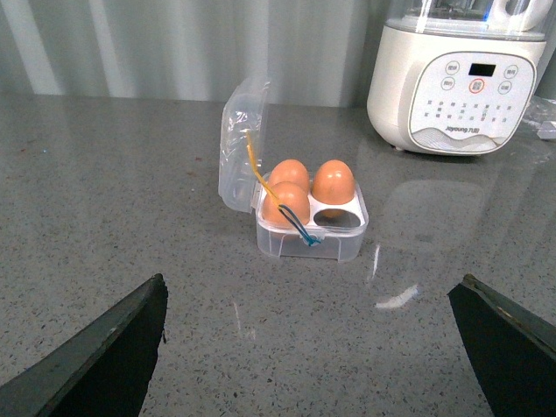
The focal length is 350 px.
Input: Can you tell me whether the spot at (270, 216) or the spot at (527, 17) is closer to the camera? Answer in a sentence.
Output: The spot at (270, 216) is closer to the camera.
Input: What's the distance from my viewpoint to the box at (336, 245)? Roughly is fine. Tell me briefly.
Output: Around 12 inches.
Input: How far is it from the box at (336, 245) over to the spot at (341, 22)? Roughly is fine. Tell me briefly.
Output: Best guess: 21 inches.
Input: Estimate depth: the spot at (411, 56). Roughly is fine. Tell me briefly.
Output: 18 inches.
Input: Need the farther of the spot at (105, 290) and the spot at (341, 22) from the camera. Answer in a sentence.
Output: The spot at (341, 22) sits farther back.
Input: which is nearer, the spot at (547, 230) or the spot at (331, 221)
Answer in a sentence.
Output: The spot at (331, 221) is closer to the camera.
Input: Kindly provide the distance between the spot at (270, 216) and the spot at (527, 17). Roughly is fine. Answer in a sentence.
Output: I get 17 inches.
